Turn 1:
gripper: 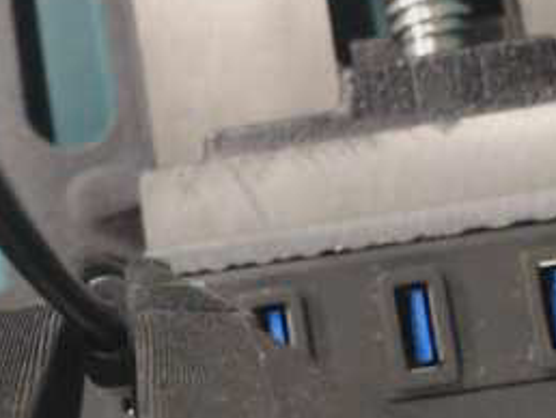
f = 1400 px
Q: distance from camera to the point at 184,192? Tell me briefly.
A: Somewhere near 8.3 inches.
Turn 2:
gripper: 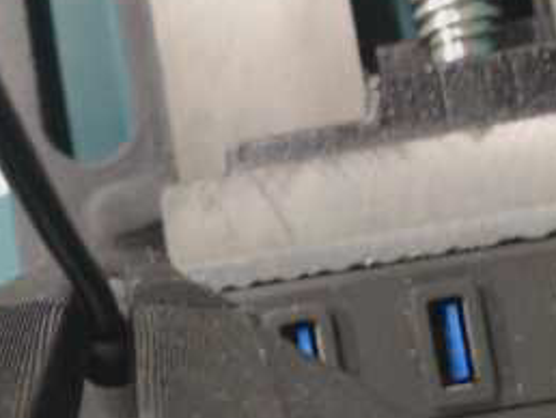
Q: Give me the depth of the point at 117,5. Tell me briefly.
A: About 10.2 inches from the camera.
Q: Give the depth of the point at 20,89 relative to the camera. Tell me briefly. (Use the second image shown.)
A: Looks like 10.2 inches.
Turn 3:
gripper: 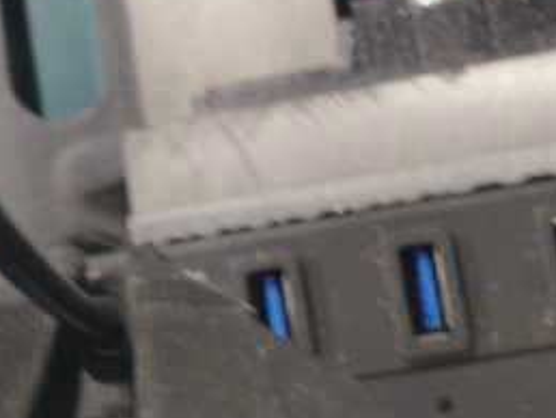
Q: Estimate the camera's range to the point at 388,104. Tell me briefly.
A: Maybe 7.8 inches.
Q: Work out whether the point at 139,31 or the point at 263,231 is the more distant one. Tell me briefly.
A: The more distant is the point at 139,31.
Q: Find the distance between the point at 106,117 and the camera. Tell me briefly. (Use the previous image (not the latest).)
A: It's roughly 10.4 inches from the lens.
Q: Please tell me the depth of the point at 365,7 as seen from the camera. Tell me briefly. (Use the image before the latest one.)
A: The depth is 10.2 inches.
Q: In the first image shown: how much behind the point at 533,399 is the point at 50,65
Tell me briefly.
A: The gap is 2.7 inches.
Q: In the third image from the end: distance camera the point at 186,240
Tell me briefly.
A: Roughly 8.3 inches.
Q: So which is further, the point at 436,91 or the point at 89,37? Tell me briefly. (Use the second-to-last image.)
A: The more distant is the point at 89,37.
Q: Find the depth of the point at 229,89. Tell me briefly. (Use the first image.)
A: It's 9.4 inches away.
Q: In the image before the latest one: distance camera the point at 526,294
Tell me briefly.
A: About 7.9 inches from the camera.
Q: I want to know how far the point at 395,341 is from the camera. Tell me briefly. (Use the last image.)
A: The point at 395,341 sits about 7.5 inches away.
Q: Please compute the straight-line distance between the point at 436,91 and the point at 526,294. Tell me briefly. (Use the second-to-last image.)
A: The distance is about 1.3 inches.
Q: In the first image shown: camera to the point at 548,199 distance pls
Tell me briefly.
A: Estimated at 8.3 inches.
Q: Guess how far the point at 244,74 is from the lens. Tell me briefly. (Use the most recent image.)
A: 8.9 inches.
